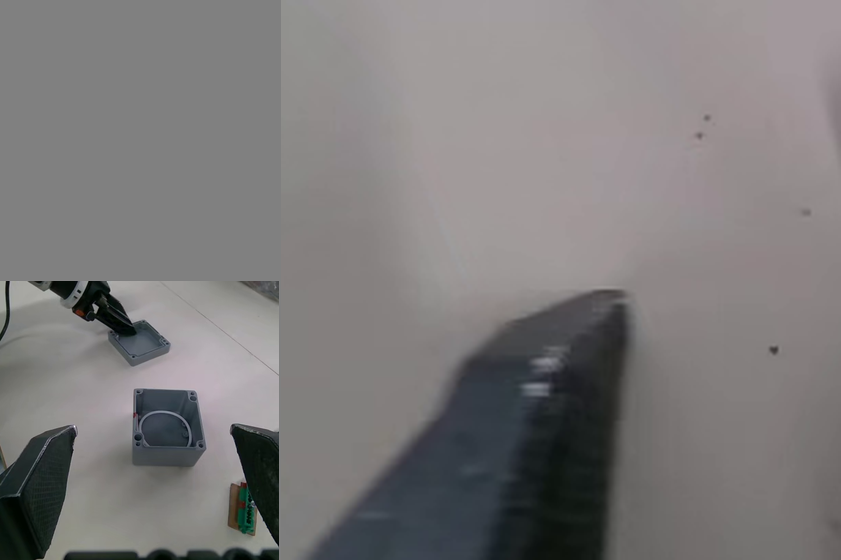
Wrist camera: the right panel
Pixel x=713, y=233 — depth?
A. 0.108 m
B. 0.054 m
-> A
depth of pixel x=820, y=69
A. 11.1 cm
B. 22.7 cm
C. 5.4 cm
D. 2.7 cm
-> A
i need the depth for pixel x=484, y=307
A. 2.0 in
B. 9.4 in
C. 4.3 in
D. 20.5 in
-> C
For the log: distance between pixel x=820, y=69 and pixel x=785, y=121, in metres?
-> 0.007 m.
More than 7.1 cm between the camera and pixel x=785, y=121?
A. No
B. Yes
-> B
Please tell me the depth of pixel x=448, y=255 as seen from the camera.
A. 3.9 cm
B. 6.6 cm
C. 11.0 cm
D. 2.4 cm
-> C
